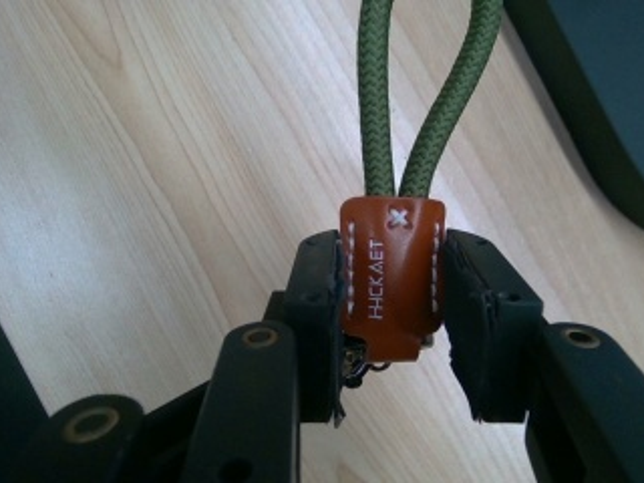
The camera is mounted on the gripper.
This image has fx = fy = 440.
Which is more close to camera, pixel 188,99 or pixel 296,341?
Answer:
Pixel 296,341
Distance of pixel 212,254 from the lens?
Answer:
8.2 inches
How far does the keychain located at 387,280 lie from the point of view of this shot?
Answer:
3.7 inches
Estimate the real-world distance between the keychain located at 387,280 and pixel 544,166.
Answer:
6.2 inches
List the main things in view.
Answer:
A green cord loop with a brown tab, a dark robotic gripper holding it, a pale wood-grain surface, and part of a dark object with a rounded corner at the upper right.
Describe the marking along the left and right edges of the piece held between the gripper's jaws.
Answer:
A line of pale stitching runs along each of the two edges.
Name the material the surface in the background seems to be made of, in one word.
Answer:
Wood
